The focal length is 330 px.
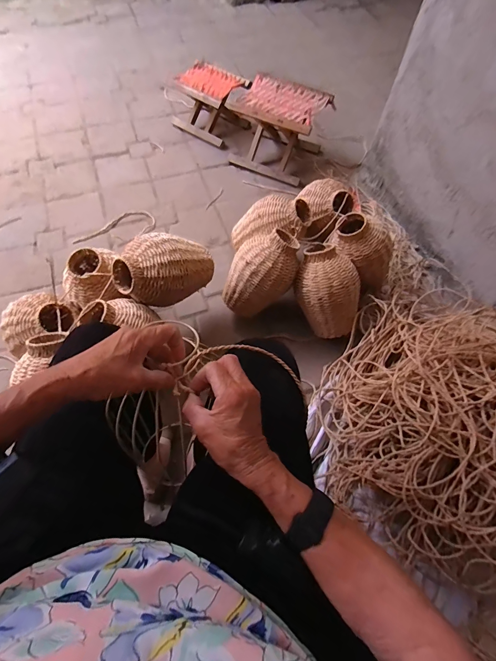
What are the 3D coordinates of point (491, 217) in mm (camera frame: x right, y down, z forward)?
(689, -320, 948)

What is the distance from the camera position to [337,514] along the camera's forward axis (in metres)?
0.32

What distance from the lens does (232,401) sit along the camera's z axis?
33.0cm

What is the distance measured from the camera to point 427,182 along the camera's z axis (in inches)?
44.39

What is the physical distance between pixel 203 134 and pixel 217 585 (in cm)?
168.6

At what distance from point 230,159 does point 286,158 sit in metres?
0.25

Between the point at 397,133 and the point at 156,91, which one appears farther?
the point at 156,91

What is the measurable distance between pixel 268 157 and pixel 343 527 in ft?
4.92

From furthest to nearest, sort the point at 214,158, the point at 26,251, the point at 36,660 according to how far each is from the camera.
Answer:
the point at 214,158
the point at 26,251
the point at 36,660

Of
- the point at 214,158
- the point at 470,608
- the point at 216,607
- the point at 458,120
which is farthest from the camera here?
the point at 214,158

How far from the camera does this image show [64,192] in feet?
4.25

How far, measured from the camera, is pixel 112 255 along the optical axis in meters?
0.86

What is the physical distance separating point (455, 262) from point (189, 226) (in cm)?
94.2

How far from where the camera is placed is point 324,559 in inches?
11.97

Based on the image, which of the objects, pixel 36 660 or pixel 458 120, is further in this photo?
pixel 458 120

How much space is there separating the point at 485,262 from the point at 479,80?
0.48 metres

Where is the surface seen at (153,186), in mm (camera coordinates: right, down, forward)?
(-385, -588, 1357)

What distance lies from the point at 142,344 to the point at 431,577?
917 millimetres

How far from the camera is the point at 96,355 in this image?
1.051 feet

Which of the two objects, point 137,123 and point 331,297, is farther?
point 137,123

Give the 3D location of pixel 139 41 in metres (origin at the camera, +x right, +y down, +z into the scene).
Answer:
(-0.615, -1.640, 1.905)

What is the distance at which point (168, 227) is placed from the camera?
1.25 m

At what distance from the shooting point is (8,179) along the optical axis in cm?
132.9
